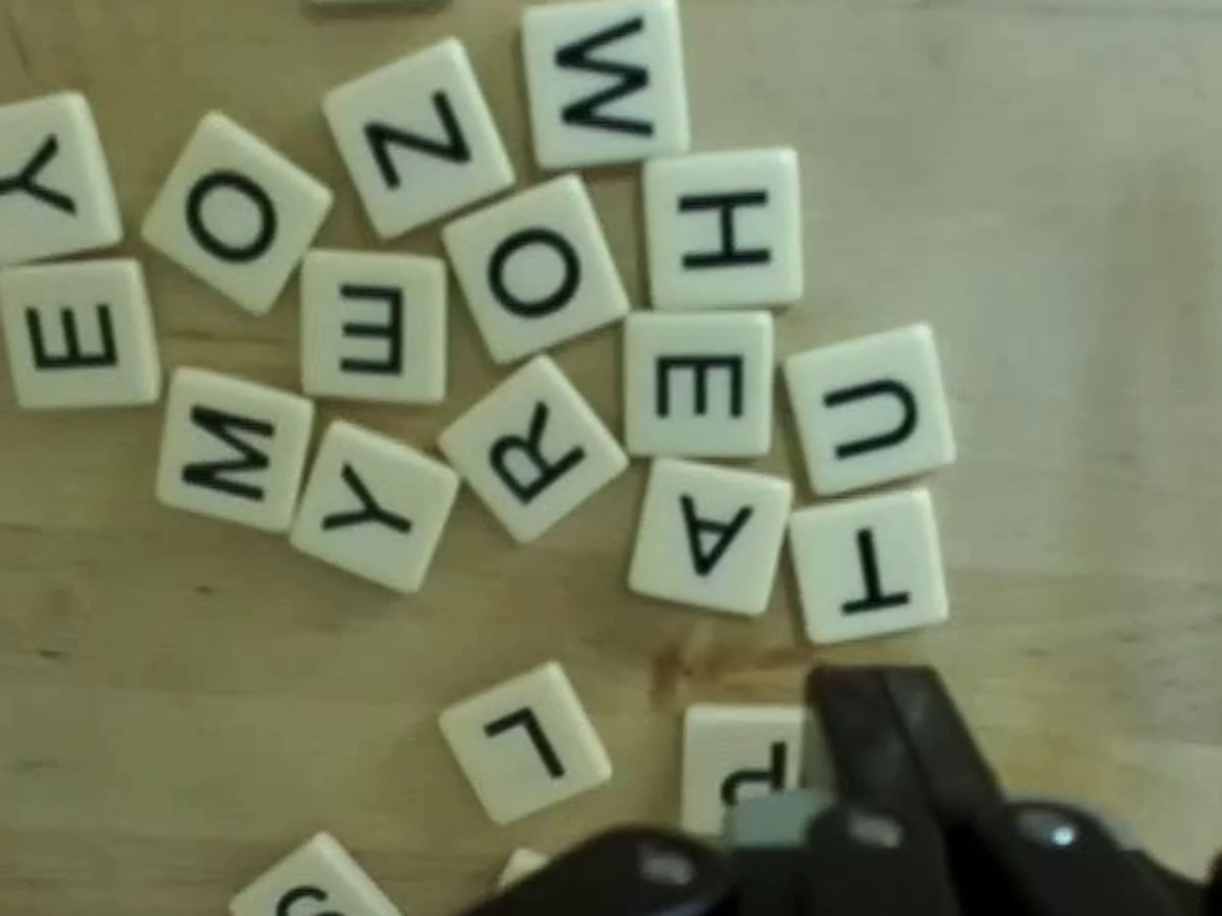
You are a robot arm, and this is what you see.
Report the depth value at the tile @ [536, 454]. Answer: The camera is 194 mm from the tile @ [536, 454].
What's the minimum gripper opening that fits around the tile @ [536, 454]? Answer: 19 mm
